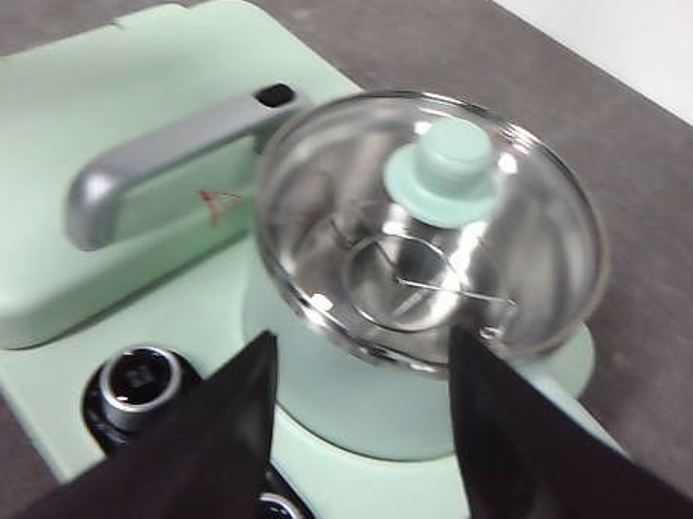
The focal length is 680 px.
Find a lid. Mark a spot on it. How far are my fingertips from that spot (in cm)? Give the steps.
Where the fingertips would meet: at (366, 352), depth ≈ 12.3 cm
Lid: at (418, 216), depth ≈ 27.9 cm
Ahead = object depth - fingertip depth = 27.9 - 12.3 = 15.6 cm
Right of the fingertips ≈ 2.2 cm
Down from the fingertips ≈ -1.8 cm
Straight-line distance = √(ahead² + right² + down²) = √(15.6² + 2.2² + (-1.8)²) = 15.9 cm
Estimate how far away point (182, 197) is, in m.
0.353
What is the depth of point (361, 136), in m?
0.351
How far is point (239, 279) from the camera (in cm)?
36.9
